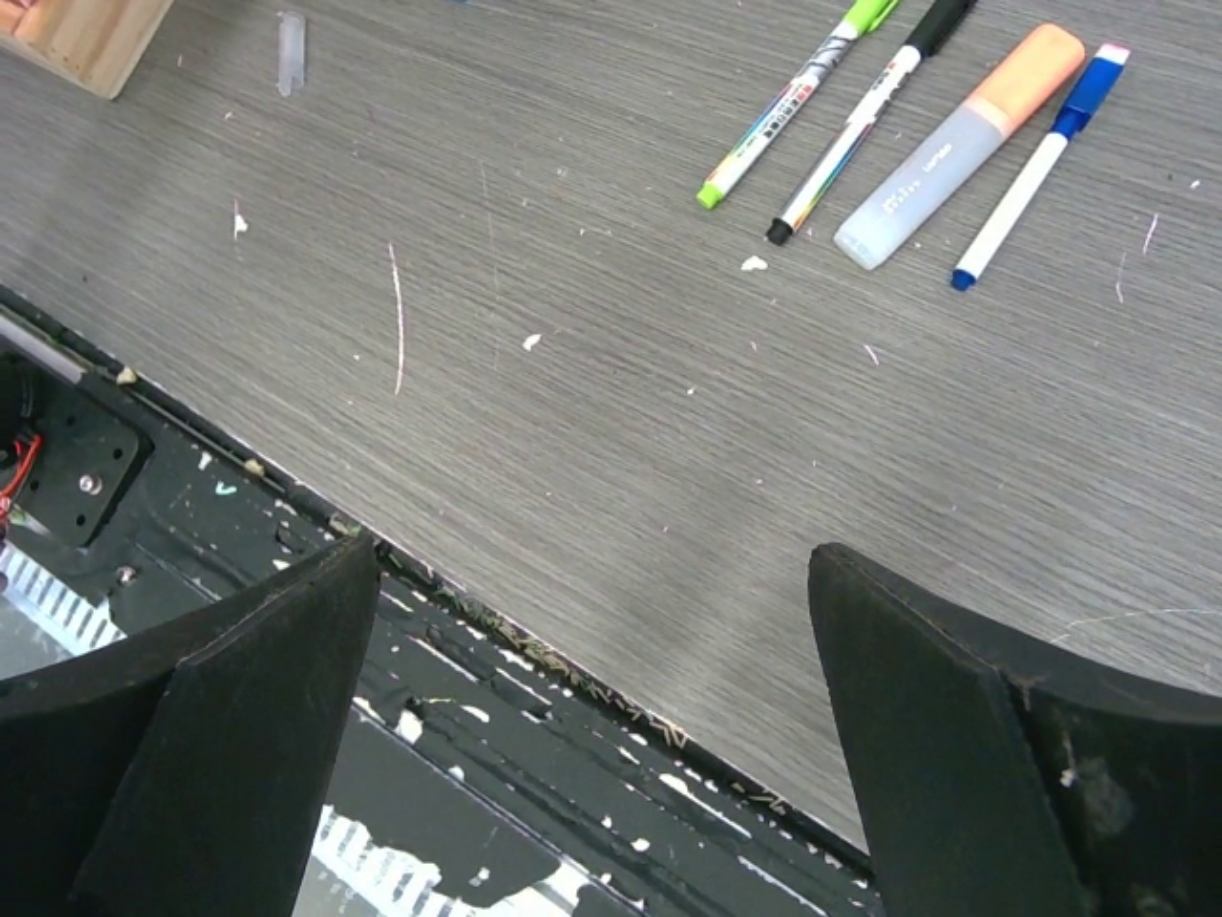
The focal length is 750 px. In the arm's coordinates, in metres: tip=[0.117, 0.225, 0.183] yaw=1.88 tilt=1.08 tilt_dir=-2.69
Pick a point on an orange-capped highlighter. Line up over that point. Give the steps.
Orange-capped highlighter: pixel (1051, 52)
Where the gripper would land: (707, 585)
Gap right in the picture ≈ 0.145 m
Gap up in the picture ≈ 0.205 m
Picture right, in the arm's axes = (cos(yaw), sin(yaw)) = (cos(1.88), sin(1.88)) = (-0.304, 0.953)
Picture up, in the arm's axes = (-sin(yaw), cos(yaw)) = (-0.953, -0.304)
Move = gap right × picture right + gap up × picture up = 0.145 × (-0.304, 0.953) + 0.205 × (-0.953, -0.304) = (-0.239, 0.076) m
Target = tip + move = (0.117, 0.225) + (-0.239, 0.076) = (-0.122, 0.301) m
Distance to move = √((-0.239)² + 0.076²) = 0.251 m
Lined up already (within 0.02 m)? 0.251 ≥ 0.02, so no
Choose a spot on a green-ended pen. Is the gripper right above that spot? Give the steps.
Green-ended pen: pixel (783, 109)
Where the gripper would land: (707, 585)
Gap right in the picture ≈ 0.042 m
Gap up in the picture ≈ 0.205 m
Picture right, in the arm's axes = (cos(yaw), sin(yaw)) = (cos(1.88), sin(1.88)) = (-0.304, 0.953)
Picture up, in the arm's axes = (-sin(yaw), cos(yaw)) = (-0.953, -0.304)
Move = gap right × picture right + gap up × picture up = 0.042 × (-0.304, 0.953) + 0.205 × (-0.953, -0.304) = (-0.208, -0.022) m
Target = tip + move = (0.117, 0.225) + (-0.208, -0.022) = (-0.091, 0.203) m
Distance to move = √((-0.208)² + (-0.022)²) = 0.209 m
Lined up (within 0.02 m)? 0.209 ≥ 0.02, so no
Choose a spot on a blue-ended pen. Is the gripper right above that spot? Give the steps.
Blue-ended pen: pixel (1104, 67)
Where the gripper would land: (707, 585)
Gap right in the picture ≈ 0.165 m
Gap up in the picture ≈ 0.197 m
Picture right, in the arm's axes = (cos(yaw), sin(yaw)) = (cos(1.88), sin(1.88)) = (-0.304, 0.953)
Picture up, in the arm's axes = (-sin(yaw), cos(yaw)) = (-0.953, -0.304)
Move = gap right × picture right + gap up × picture up = 0.165 × (-0.304, 0.953) + 0.197 × (-0.953, -0.304) = (-0.238, 0.097) m
Target = tip + move = (0.117, 0.225) + (-0.238, 0.097) = (-0.121, 0.322) m
Distance to move = √((-0.238)² + 0.097²) = 0.257 m
Lined up (within 0.02 m)? 0.257 ≥ 0.02, so no
